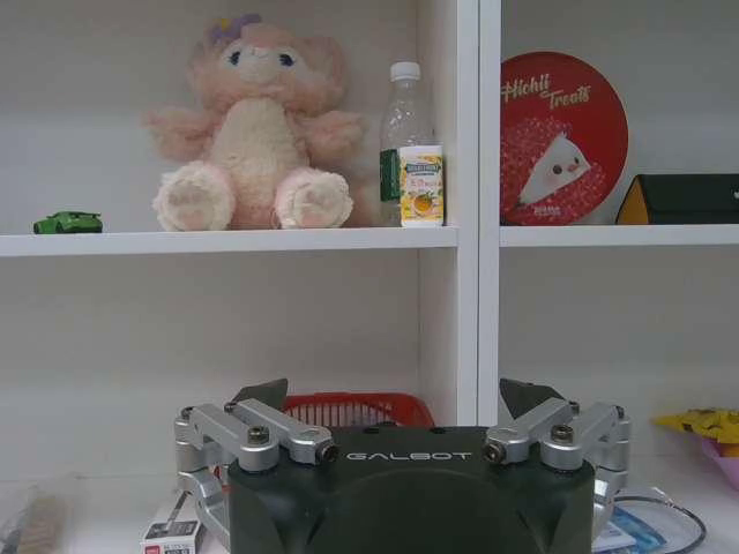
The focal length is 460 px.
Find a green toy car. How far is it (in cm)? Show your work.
Position in the image: (68, 223)
Edges: (35, 222), (102, 222)
Size in the image = 102 - 35 = 67 px
True size: about 6.8 cm
Distance = focal length * true size / size in the image = 460 * 6.8 / 67 = 46.7 cm
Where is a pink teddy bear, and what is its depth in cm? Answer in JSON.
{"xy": [252, 128], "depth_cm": 50.0}
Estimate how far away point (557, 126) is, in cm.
55.7
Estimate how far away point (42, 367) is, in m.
0.632
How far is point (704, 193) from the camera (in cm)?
55.8
